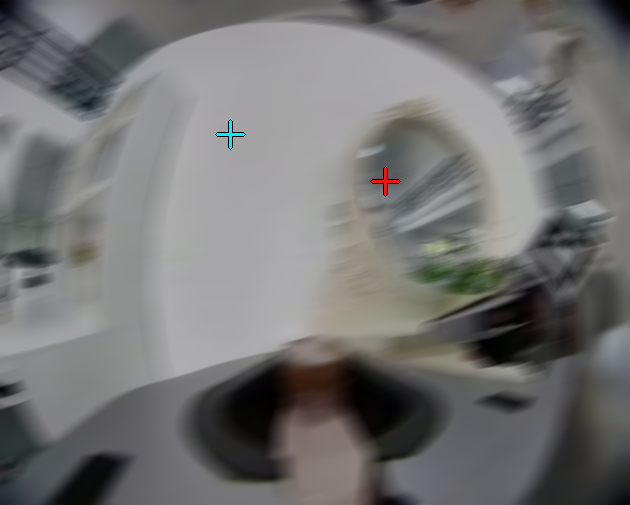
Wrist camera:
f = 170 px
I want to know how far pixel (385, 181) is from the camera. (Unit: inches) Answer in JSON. {"answer_in": 20.2}
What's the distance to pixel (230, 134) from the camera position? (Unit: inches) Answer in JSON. {"answer_in": 22.8}
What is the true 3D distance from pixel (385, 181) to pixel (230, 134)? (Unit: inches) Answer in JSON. {"answer_in": 24.0}
